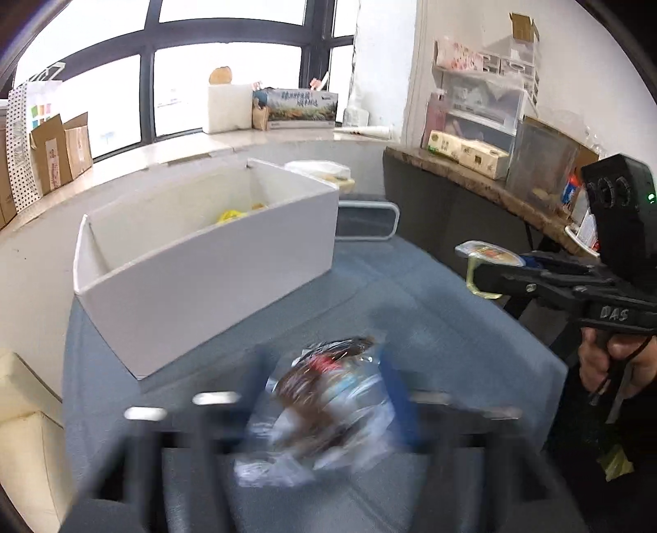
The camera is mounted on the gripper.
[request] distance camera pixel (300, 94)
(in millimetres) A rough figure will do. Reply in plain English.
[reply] The depth is 697 millimeters.
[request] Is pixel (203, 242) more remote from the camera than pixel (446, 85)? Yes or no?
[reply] no
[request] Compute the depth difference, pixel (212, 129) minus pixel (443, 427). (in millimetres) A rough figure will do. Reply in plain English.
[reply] Just about 604 millimeters.
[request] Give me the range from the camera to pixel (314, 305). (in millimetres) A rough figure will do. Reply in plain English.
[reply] Its depth is about 296 millimeters.
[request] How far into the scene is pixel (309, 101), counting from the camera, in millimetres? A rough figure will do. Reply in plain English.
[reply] Estimated at 739 millimeters.
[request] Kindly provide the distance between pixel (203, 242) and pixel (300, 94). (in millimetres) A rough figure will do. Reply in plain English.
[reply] ~812 millimeters
